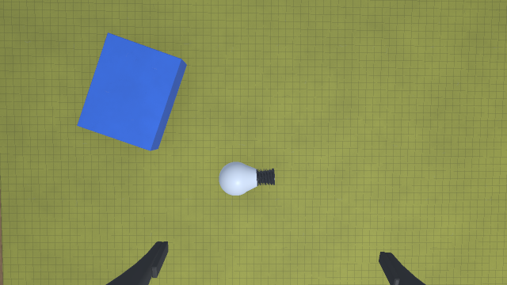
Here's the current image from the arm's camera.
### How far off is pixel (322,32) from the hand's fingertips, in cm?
about 41.0 centimetres

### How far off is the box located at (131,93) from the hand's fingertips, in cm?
about 35.8 centimetres

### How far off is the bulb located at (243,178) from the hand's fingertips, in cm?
about 29.4 centimetres

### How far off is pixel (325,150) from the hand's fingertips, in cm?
about 35.7 centimetres

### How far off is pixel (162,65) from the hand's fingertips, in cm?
about 35.4 centimetres

